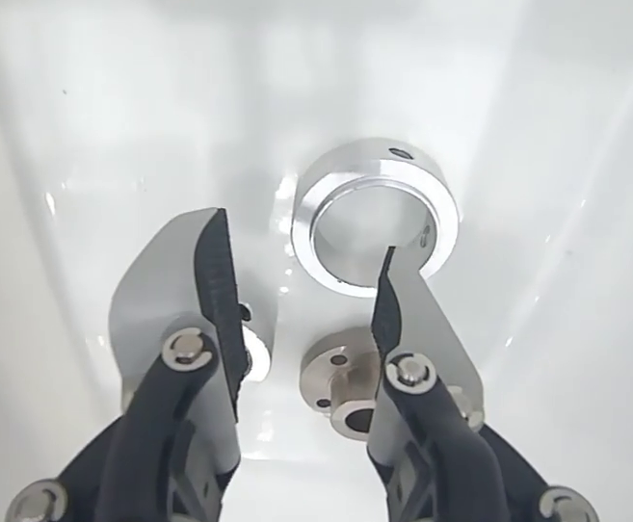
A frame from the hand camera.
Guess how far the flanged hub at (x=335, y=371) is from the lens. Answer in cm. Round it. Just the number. 18
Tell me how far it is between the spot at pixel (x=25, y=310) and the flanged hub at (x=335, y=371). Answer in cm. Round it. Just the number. 13
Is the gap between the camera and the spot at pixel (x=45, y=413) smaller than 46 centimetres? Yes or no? yes
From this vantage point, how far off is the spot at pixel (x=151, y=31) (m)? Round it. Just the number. 0.12
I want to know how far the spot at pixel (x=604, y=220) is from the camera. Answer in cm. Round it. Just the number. 15
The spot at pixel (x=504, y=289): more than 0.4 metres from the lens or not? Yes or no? no
